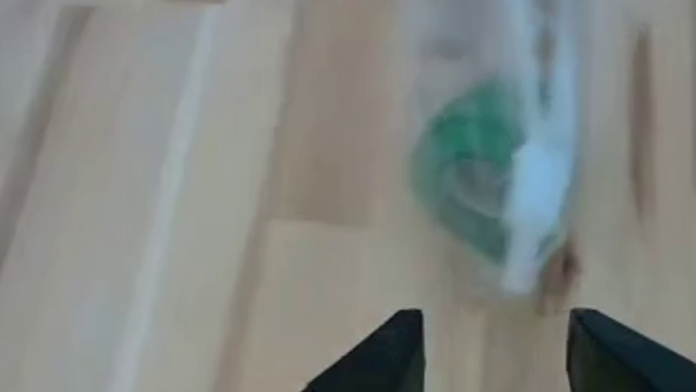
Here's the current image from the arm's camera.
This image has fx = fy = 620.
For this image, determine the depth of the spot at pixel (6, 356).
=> 27.7cm.
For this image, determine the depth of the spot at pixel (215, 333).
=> 26.1cm.
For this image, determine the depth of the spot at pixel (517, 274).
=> 24.3cm.
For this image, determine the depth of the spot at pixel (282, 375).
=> 24.9cm.
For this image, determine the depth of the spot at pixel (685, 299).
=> 22.6cm.
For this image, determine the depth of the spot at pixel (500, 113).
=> 27.0cm.
